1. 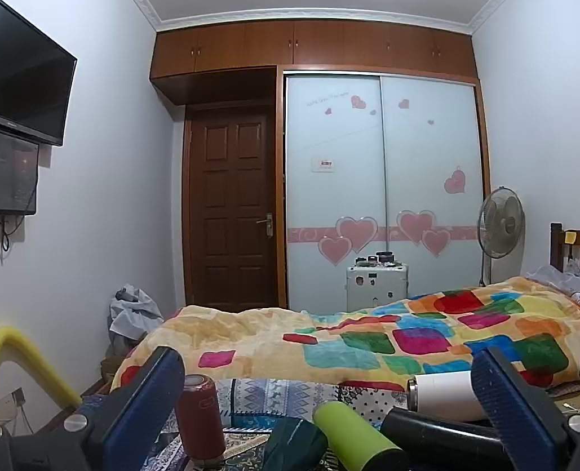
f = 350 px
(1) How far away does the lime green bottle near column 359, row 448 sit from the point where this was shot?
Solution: 33.4 centimetres
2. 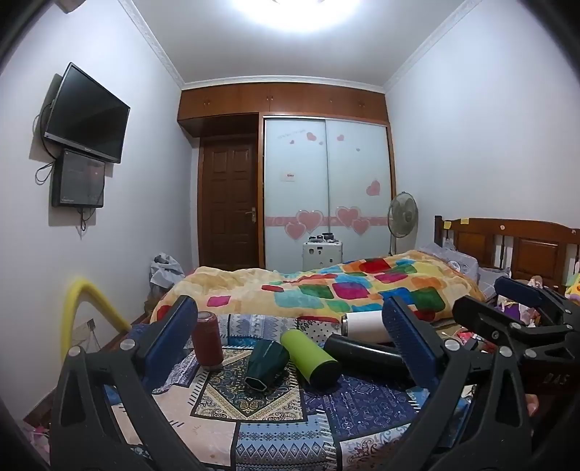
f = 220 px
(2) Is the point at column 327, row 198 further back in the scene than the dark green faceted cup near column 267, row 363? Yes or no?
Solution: yes
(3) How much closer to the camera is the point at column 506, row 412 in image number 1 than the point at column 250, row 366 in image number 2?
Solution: 26.0 centimetres
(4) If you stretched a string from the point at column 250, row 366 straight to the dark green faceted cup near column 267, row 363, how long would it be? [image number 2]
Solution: 3.1 centimetres
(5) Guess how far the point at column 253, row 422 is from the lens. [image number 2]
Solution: 24.4 centimetres
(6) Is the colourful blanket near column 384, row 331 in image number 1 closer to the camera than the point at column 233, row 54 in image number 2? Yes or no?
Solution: yes
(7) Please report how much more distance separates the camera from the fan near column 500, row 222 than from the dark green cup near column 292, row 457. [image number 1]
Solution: 141.6 centimetres
